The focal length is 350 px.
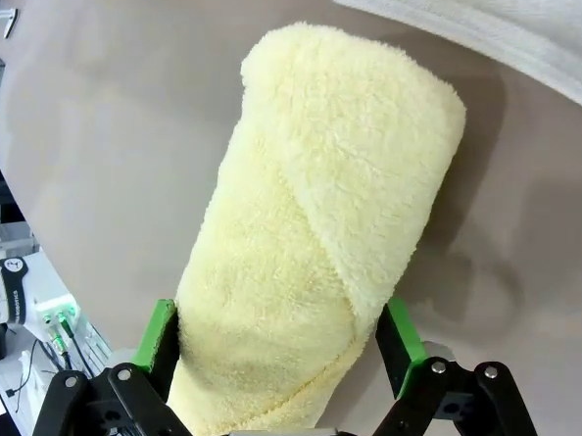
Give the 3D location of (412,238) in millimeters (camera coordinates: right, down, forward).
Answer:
(38, 6, 107)

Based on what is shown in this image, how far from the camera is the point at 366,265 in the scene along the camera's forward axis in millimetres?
105

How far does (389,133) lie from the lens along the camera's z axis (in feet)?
0.305

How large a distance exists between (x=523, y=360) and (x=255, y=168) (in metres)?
0.140

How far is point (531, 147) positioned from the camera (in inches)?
4.77

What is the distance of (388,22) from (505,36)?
5.7 cm

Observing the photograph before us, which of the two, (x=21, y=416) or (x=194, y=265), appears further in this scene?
(x=21, y=416)

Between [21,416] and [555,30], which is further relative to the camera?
[21,416]

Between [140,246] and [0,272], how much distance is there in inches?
17.51

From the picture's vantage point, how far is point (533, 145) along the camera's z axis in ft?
0.396

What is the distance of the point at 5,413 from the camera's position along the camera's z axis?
23.08 inches

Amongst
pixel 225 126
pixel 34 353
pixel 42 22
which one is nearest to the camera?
pixel 225 126

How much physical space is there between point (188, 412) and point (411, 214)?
118 mm

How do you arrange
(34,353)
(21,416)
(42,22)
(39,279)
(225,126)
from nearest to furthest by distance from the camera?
(225,126), (42,22), (39,279), (21,416), (34,353)

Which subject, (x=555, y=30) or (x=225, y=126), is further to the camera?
(x=225, y=126)

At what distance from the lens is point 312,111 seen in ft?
0.306

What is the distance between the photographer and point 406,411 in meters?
0.078

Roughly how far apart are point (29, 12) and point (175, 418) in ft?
2.116

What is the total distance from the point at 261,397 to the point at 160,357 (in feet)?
0.131

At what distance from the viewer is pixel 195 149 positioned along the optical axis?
0.698ft

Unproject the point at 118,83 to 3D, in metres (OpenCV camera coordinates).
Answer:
(-0.141, -0.111, 0.254)

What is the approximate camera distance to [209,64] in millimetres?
204

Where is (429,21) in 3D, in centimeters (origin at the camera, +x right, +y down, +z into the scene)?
(6.2, -8.8, 13.4)
